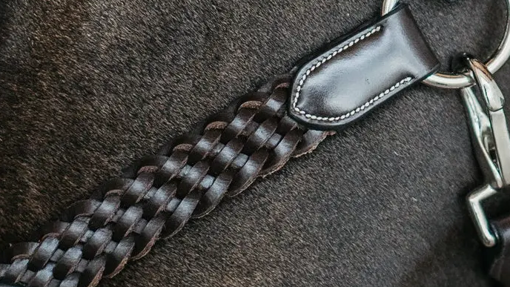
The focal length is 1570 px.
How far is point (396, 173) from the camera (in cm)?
54.9
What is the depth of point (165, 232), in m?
0.535
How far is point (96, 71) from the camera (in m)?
0.533
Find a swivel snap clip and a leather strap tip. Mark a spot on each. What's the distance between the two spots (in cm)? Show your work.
Swivel snap clip: pixel (496, 150), depth: about 55.4 cm
Leather strap tip: pixel (361, 72), depth: about 53.6 cm
Difference across the image: about 5.5 cm
Depth difference = 55.4 - 53.6 = 1.8 cm
Straight-line distance = sqrt(difference across the image^2 + depth difference^2) = sqrt(5.5^2 + 1.8^2) = 5.8 cm
